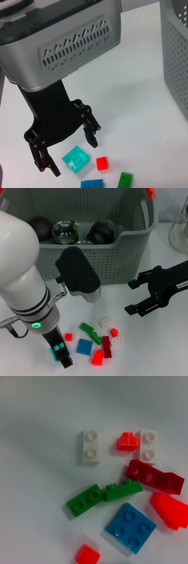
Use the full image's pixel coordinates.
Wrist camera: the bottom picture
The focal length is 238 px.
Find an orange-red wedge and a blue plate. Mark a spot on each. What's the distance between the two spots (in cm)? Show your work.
Orange-red wedge: at (172, 510), depth ~ 20.1 cm
Blue plate: at (130, 528), depth ~ 20.1 cm
Offset in the image plane ~ 3.8 cm
Depth offset = 20.1 - 20.1 = 0.0 cm
Straight-line distance = sqrt(offset in the image plane**2 + depth offset**2) = sqrt(3.8**2 + 0.0**2) = 3.8 cm
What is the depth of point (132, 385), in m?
0.23
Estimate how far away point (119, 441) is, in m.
0.21
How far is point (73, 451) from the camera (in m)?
0.22
